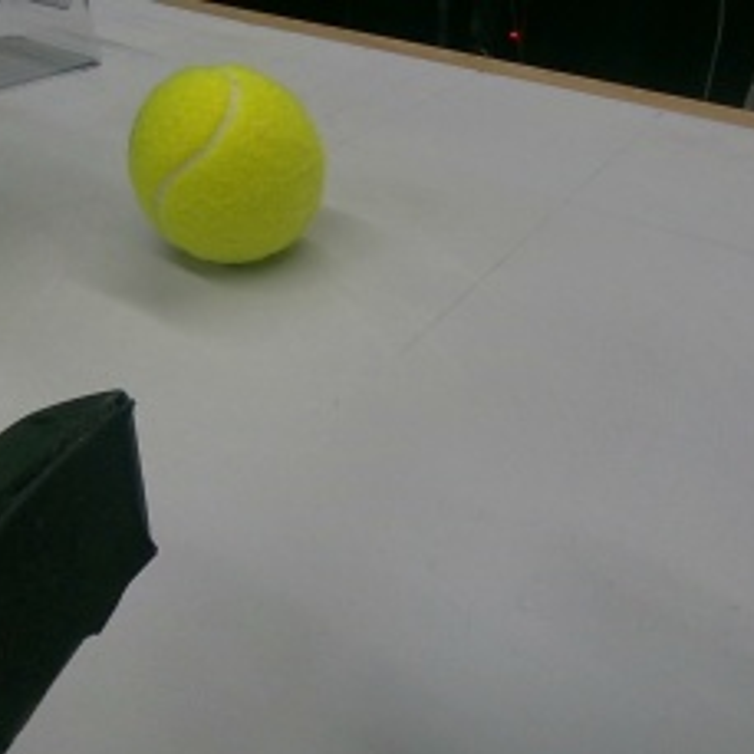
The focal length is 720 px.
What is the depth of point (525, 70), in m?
0.47
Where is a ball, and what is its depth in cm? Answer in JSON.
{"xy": [222, 139], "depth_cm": 22.1}
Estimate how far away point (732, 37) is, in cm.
140.8
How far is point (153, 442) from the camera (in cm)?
19.2
